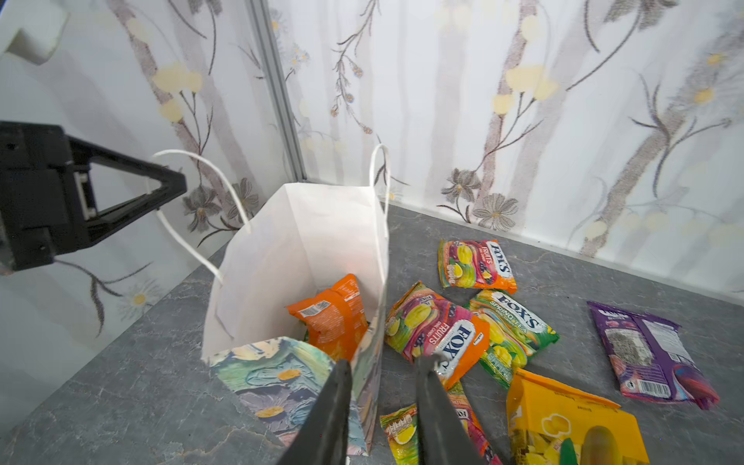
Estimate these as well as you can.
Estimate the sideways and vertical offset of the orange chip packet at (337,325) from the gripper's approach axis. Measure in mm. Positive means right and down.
-56, 175
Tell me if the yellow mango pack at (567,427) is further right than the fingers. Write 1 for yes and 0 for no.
1
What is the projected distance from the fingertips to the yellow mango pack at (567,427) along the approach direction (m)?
0.124
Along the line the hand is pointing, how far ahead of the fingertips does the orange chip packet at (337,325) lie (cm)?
19.1
